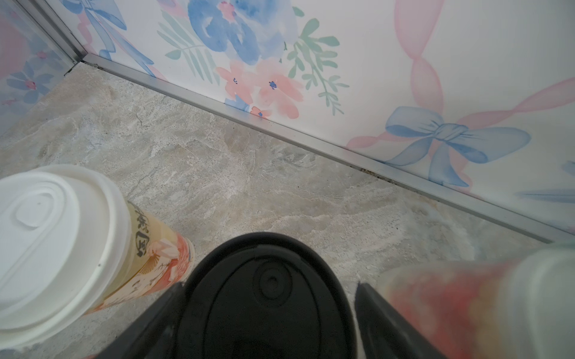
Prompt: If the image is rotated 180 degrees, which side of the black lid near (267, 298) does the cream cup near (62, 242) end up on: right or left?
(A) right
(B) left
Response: A

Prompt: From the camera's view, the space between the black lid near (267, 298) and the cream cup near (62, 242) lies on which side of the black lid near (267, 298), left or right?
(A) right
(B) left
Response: B

